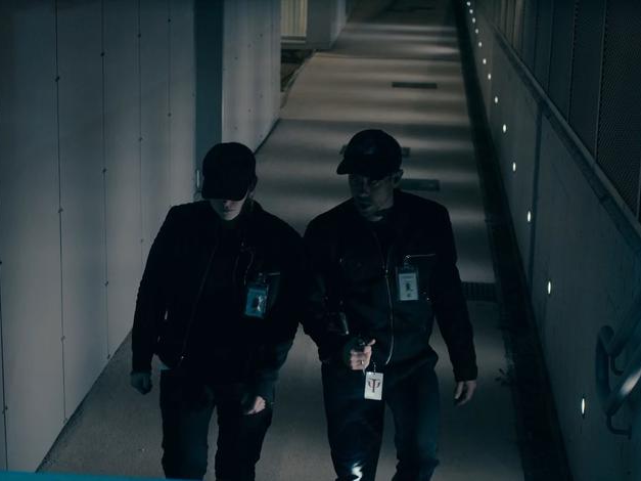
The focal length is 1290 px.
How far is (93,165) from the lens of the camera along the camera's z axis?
7.10 meters

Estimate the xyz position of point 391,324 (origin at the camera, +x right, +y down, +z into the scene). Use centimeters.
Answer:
(27, 32, 496)

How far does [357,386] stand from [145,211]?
13.0ft

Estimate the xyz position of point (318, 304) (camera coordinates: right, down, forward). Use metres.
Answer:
(-0.01, 0.25, 4.96)

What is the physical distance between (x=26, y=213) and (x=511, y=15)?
10693 millimetres

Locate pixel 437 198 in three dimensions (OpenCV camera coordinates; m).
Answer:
(1.21, -0.44, 13.50)

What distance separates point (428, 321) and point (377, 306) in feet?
0.75

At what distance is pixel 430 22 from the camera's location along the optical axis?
118 ft

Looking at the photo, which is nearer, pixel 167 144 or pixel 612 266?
pixel 612 266

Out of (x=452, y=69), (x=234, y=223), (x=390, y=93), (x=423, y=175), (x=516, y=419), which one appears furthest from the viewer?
(x=452, y=69)

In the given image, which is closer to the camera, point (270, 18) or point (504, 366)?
point (504, 366)

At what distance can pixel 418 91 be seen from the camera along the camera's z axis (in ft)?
71.4

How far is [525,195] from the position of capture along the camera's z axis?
10.7 m

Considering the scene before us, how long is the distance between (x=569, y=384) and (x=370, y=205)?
235cm

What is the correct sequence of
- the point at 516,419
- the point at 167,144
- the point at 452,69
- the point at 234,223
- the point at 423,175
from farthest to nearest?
the point at 452,69 → the point at 423,175 → the point at 167,144 → the point at 516,419 → the point at 234,223

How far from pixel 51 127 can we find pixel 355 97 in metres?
14.7

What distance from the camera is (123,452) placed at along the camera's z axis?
6.71 m

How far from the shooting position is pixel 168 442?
489 centimetres

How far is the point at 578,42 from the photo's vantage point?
317 inches

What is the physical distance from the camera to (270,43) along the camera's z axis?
16644mm

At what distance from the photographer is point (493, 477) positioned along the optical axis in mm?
6473

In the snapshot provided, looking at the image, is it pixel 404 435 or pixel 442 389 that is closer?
pixel 404 435

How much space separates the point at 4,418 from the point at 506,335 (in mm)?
4217
